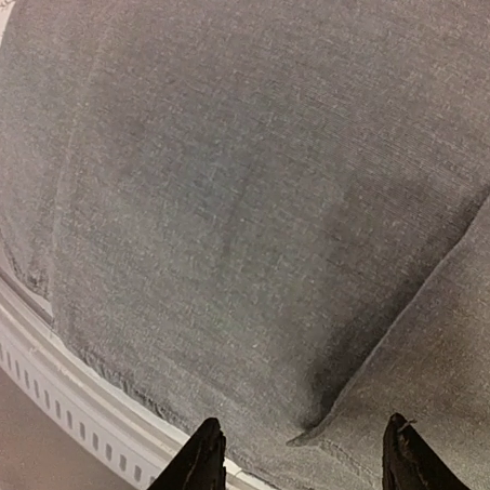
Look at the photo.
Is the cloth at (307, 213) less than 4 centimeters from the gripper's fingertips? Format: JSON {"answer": false}
